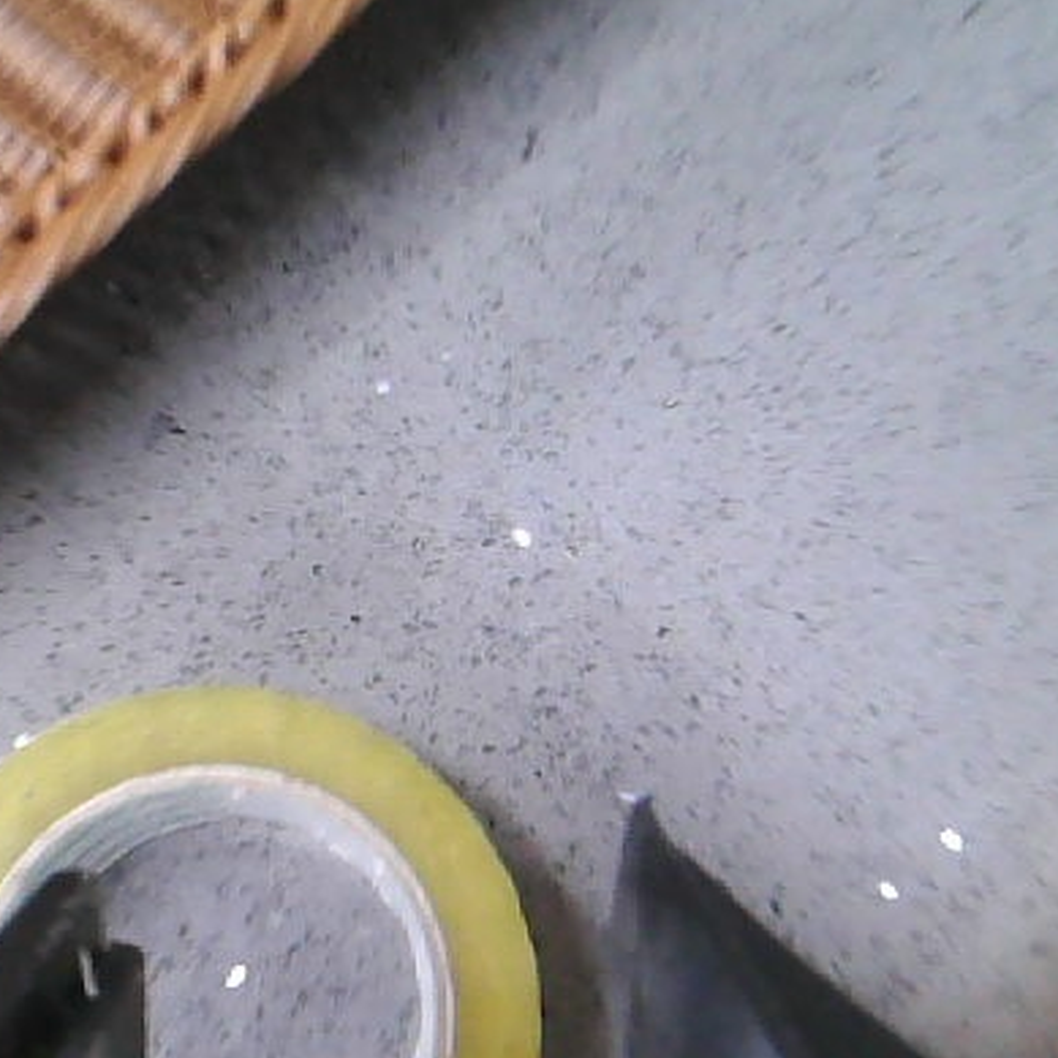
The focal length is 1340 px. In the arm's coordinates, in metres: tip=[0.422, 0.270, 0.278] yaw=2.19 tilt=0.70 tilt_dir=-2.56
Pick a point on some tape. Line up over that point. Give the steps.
Tape: at (142, 762)
Where the gripper would land: (352, 1022)
Error right in the picture ≈ -0.036 m
Error up in the picture ≈ 0.041 m
Picture right, in the arm's axes = (cos(yaw), sin(yaw)) = (cos(2.19), sin(2.19)) = (-0.580, 0.814)
Picture up, in the arm's axes = (-sin(yaw), cos(yaw)) = (-0.814, -0.580)
Move = error right × picture right + error up × picture up = -0.036 × (-0.580, 0.814) + 0.041 × (-0.814, -0.580) = (-0.012, -0.053) m
Goal = tip + move = (0.422, 0.270) + (-0.012, -0.053) = (0.410, 0.217) m
Length of the move = √((-0.012)² + (-0.053)²) = 0.054 m
Lined up to begin with (within 0.02 m)? 0.054 ≥ 0.02, so no
